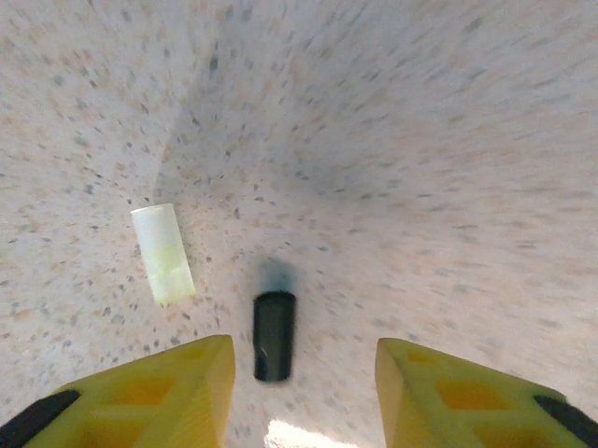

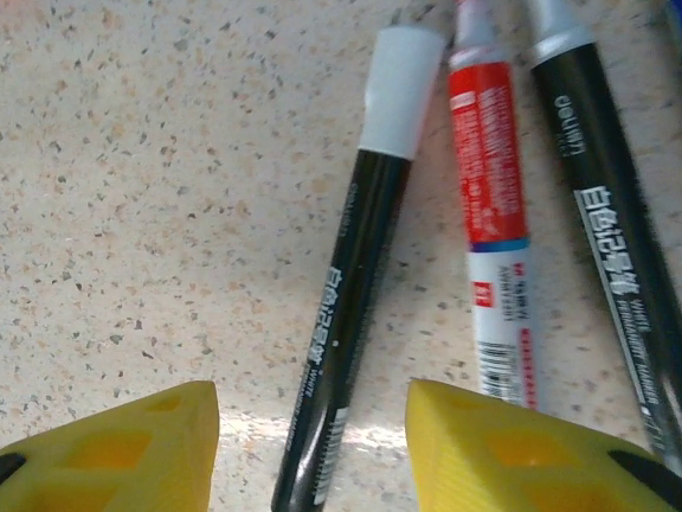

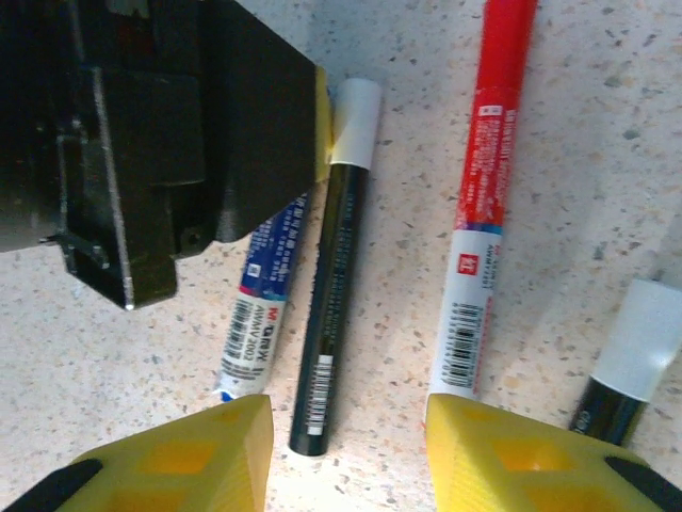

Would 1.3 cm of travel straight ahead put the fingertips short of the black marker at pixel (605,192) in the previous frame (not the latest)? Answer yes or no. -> Yes
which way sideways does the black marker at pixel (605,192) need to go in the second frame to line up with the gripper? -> Left
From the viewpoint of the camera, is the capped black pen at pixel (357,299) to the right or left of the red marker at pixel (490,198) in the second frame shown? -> Left
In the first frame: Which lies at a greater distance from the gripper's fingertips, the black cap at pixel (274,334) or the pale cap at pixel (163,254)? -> The pale cap
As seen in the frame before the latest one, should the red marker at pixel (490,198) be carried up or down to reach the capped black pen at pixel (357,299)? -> Down
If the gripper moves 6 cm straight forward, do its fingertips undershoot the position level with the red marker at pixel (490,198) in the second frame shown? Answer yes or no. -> No
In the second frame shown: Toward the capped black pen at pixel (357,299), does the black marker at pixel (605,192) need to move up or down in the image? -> Down
